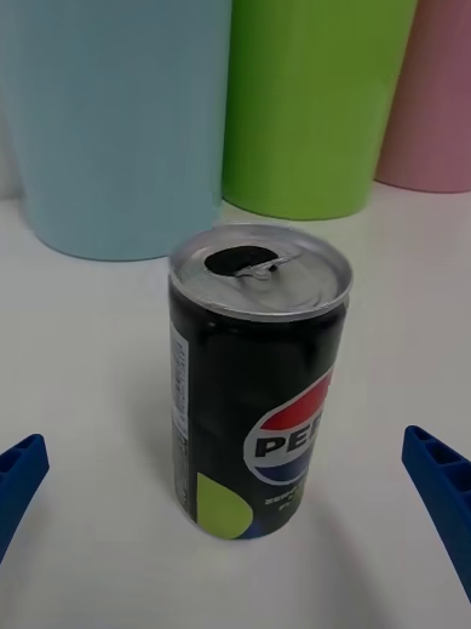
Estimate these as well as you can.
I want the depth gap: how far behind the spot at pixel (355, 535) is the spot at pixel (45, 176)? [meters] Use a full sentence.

The range offset of the spot at pixel (45, 176) beyond the spot at pixel (355, 535) is 0.131 metres.

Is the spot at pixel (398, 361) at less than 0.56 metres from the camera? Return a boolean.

true

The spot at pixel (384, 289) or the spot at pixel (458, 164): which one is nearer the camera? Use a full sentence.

Between the spot at pixel (384, 289) and the spot at pixel (458, 164), the one closer to the camera is the spot at pixel (384, 289).

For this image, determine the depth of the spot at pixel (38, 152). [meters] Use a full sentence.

Looking through the camera, the spot at pixel (38, 152) is about 0.299 metres away.

